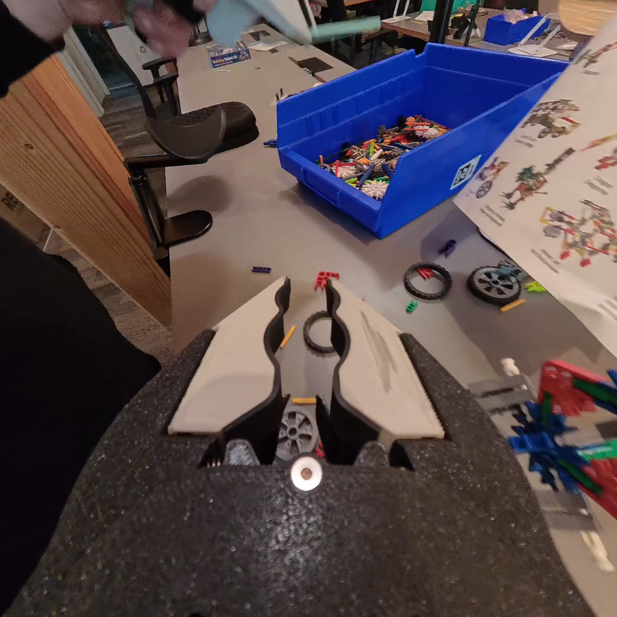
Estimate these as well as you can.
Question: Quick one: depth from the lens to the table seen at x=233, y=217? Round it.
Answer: 15 inches from the camera.

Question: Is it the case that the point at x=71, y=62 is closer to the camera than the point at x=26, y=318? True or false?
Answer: False

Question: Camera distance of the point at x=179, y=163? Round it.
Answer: Depth: 15 inches.

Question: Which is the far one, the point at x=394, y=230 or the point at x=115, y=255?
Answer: The point at x=115, y=255 lies farther out.

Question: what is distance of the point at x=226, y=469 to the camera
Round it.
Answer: It's roughly 2 inches from the lens.

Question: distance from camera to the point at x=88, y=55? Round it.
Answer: It's roughly 151 inches from the lens.

